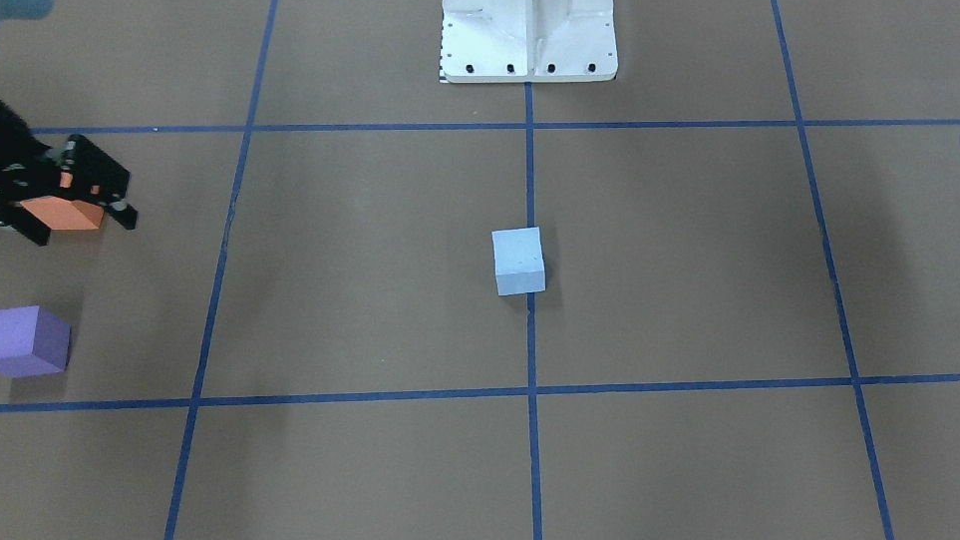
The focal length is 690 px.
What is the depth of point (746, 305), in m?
0.89
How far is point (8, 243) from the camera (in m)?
0.88
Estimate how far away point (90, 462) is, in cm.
78.0
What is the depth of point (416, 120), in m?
0.99
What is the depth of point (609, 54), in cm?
104.1
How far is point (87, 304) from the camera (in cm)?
84.7
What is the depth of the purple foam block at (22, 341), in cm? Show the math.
Endpoints: (22, 305), (22, 377)
True span ~ 8.6 cm
Span in the image = 377 - 305 = 72 px
Distance = focal length * true span / span in the image = 690 * 8.6 / 72 = 82.4 cm
